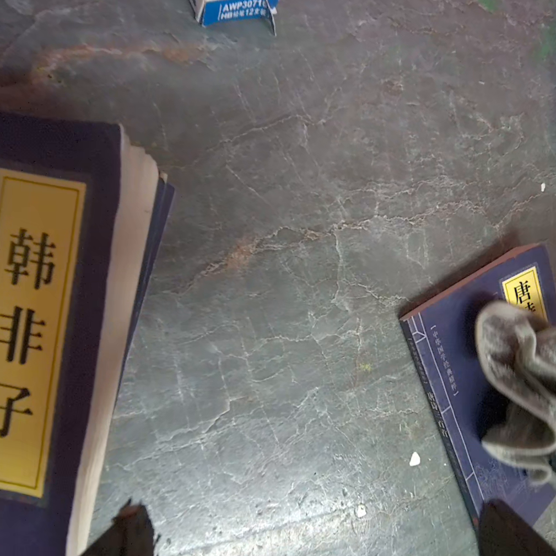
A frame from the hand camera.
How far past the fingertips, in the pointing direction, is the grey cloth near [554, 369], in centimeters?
13.1 cm
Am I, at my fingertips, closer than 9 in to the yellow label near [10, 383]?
yes
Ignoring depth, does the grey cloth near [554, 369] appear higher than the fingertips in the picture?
yes
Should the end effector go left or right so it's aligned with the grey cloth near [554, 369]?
right
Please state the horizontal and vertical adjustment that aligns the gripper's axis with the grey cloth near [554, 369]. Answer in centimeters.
right: 15.0 cm, then down: 4.9 cm
